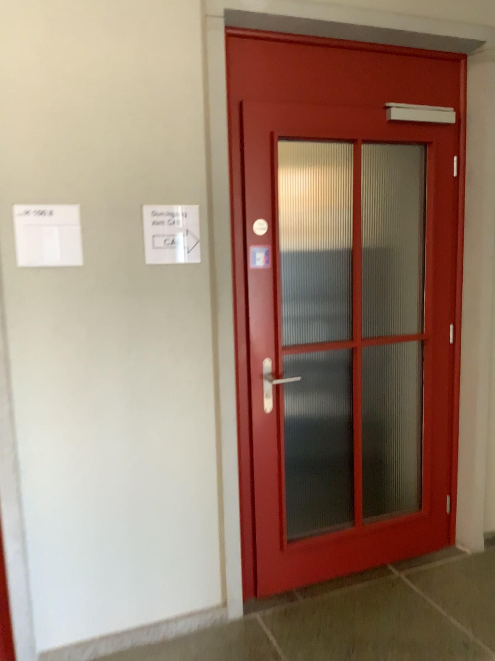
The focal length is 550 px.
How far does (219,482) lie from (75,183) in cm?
129

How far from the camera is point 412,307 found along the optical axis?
9.65ft

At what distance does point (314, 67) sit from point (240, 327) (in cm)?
112

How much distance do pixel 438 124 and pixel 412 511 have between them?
6.16 feet

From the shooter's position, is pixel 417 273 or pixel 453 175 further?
pixel 417 273

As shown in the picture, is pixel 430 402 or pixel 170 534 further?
pixel 430 402

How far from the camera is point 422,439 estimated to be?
2.78 meters

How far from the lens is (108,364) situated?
6.74 feet

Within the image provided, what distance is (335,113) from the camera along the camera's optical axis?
92.0 inches

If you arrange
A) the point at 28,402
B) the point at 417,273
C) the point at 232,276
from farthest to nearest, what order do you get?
the point at 417,273 > the point at 232,276 > the point at 28,402

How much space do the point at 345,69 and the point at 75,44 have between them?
3.65ft

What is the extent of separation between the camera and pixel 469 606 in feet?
7.70

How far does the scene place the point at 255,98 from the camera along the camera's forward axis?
2.20m

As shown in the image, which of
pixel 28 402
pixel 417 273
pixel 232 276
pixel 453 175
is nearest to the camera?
pixel 28 402

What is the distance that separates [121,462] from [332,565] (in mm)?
1162

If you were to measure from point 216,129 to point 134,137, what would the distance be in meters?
0.31

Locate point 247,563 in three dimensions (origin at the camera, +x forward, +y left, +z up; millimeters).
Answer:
(2449, -5, -1060)

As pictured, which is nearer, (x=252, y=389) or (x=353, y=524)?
(x=252, y=389)

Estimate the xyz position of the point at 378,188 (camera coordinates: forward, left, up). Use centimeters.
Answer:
(287, -69, 70)

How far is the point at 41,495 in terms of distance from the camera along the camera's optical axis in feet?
6.62

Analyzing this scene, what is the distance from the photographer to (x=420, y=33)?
2346mm

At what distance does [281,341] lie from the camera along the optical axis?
2607 mm

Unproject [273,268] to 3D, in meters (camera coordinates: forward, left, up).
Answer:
(2.29, -0.11, 0.23)
